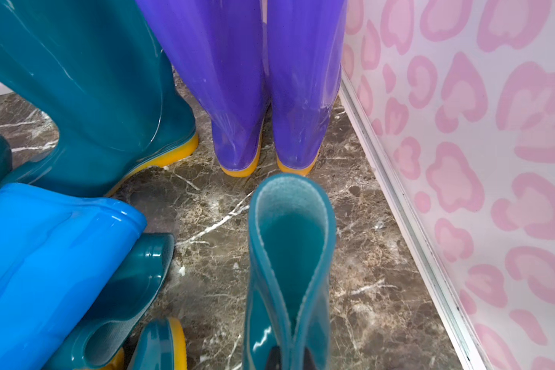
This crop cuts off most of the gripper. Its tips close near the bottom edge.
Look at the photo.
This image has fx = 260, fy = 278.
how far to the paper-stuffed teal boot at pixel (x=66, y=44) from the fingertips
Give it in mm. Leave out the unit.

247

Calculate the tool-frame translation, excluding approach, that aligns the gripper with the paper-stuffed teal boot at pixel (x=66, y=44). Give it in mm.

left by 160; up by 109

